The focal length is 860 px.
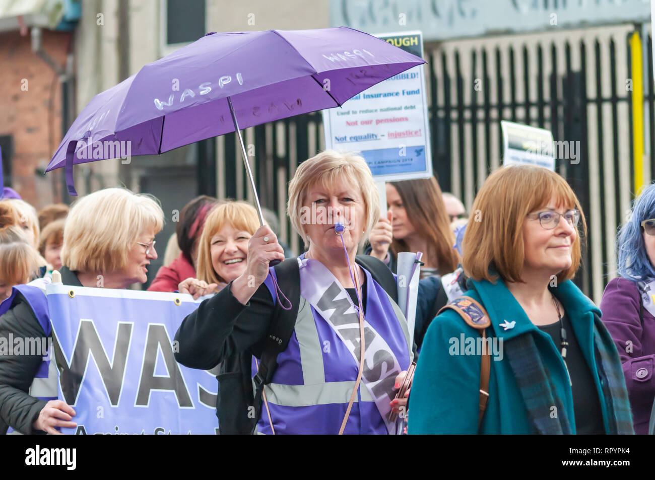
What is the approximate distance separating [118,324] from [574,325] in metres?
2.13

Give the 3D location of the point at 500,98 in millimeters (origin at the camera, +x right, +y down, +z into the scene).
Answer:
(1882, -1544, 9336)

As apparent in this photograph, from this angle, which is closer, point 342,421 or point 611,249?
point 342,421

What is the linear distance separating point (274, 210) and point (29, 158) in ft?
20.5

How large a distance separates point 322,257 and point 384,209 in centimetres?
166

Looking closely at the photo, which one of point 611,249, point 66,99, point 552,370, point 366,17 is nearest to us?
point 552,370

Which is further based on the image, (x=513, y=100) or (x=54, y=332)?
(x=513, y=100)

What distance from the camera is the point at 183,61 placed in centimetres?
320

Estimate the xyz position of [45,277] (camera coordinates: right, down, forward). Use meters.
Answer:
(-1.36, 0.18, 4.13)

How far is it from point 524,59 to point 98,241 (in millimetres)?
6464

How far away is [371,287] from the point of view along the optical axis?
3.36 meters

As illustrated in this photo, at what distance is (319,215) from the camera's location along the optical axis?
3.34 m

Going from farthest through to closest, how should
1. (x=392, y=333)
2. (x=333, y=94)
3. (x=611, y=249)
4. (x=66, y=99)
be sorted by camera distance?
(x=66, y=99) → (x=611, y=249) → (x=333, y=94) → (x=392, y=333)

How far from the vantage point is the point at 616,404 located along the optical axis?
2791 millimetres

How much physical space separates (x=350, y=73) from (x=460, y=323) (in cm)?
164

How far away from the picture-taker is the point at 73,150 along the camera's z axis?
11.0 ft

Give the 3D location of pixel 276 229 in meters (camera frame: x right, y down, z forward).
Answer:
(-0.45, -0.09, 7.61)

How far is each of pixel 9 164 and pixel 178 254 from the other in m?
10.0

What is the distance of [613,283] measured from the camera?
12.8 feet

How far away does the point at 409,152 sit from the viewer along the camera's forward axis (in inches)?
210

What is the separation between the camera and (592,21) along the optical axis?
10.6 metres

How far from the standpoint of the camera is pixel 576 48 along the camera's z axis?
36.8ft

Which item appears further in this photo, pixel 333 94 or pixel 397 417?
pixel 333 94
